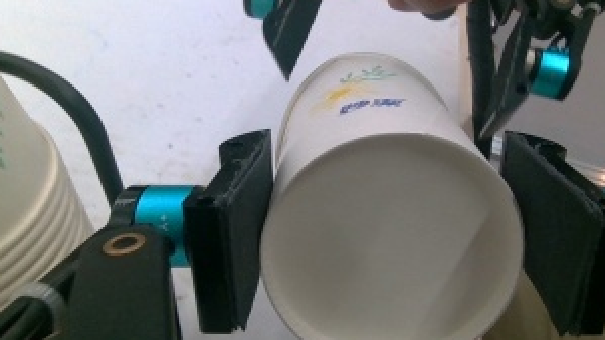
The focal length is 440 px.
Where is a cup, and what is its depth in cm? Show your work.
Position in the image: (392, 232)
Opposite edges: (271, 297), (473, 147)
Apparent span = sqrt((473 - 271)**2 + (297 - 147)**2) = 252 px
Physical span ~ 5.0 cm
Distance = focal length * physical span / apparent span = 440 * 5.0 / 252 = 8.7 cm
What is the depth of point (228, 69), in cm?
36.6
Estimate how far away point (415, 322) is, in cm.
9.1
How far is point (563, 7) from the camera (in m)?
0.142
